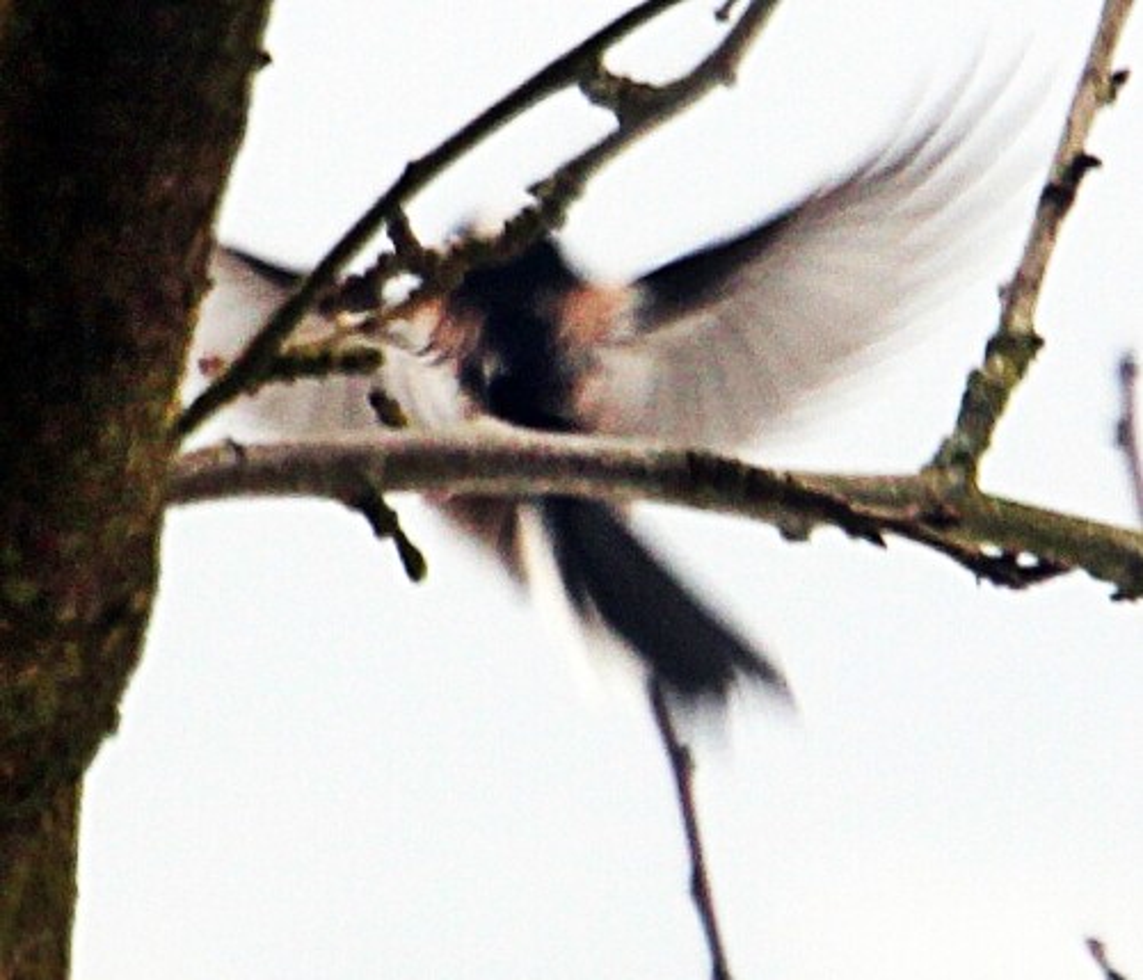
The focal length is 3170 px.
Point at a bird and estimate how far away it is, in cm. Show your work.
Position in the image: (666, 366)
Endpoints: (275, 428), (1022, 181)
Span in pixels = sqrt((1022 - 275)^2 + (428 - 181)^2) = 787 px
Physical span: about 13.5 cm
Distance = focal length * physical span / span in pixels = 3170 * 13.5 / 787 = 54.4 cm
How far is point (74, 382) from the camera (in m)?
0.30
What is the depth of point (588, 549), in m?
0.56
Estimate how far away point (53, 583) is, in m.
0.30
